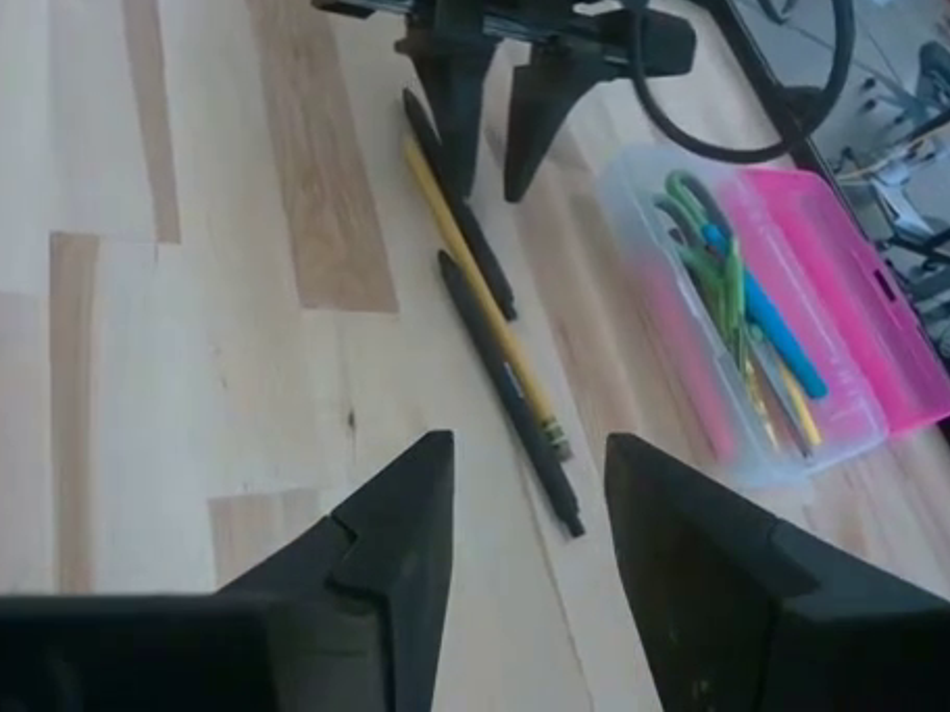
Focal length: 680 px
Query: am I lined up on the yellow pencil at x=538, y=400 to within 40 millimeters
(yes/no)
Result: No.
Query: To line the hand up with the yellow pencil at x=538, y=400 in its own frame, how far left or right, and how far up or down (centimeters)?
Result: It's 2.2 centimeters to the right and 8.1 centimeters down in the gripper's frame.
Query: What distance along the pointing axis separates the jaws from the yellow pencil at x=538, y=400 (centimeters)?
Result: It's 19.2 centimeters.
